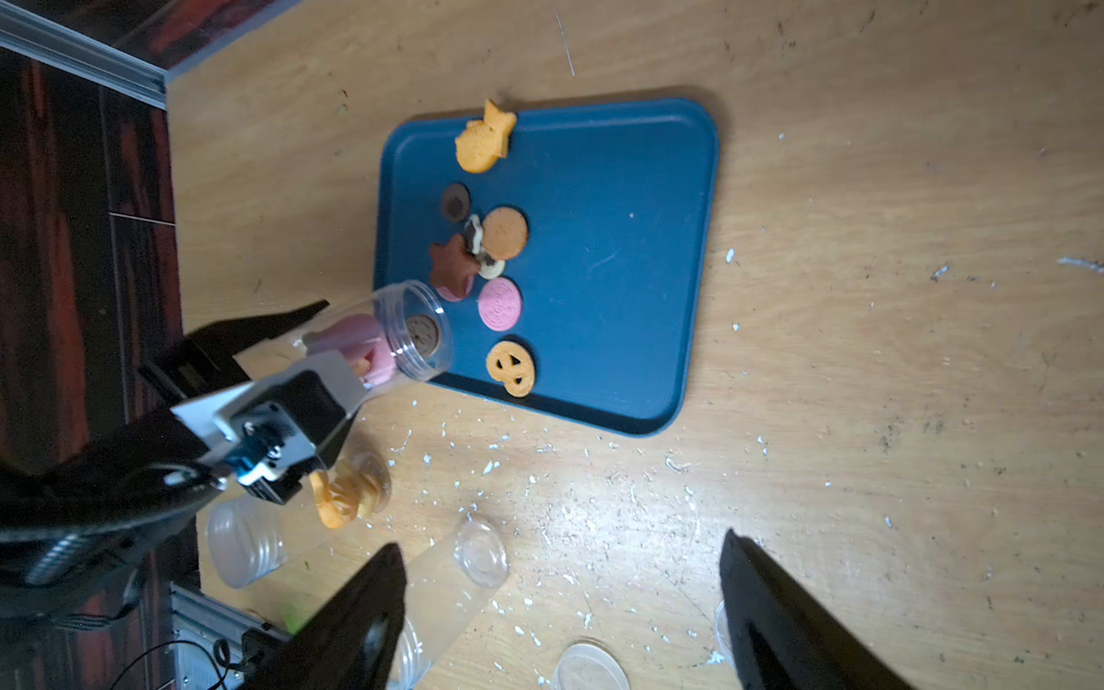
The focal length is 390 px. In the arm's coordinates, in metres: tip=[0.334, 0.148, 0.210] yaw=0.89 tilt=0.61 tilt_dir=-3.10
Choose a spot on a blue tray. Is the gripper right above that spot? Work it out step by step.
Blue tray: pixel (607, 173)
Spot straight below the gripper: (675, 416)
Offset right in the picture ≈ -0.052 m
Offset up in the picture ≈ 0.164 m
Picture right, in the arm's axes = (cos(yaw), sin(yaw)) = (cos(0.89), sin(0.89)) = (0.629, 0.777)
Picture up, in the arm's axes = (-sin(yaw), cos(yaw)) = (-0.777, 0.629)
Move = offset right * picture right + offset up * picture up = -0.052 * (0.629, 0.777) + 0.164 * (-0.777, 0.629) = (-0.160, 0.063) m
Target = tip + move = (0.334, 0.148) + (-0.160, 0.063) = (0.174, 0.211) m
Distance to move = sqrt((-0.160)^2 + 0.063^2) = 0.172 m
Lined up (within 0.02 m)? 0.172 >= 0.02, so no
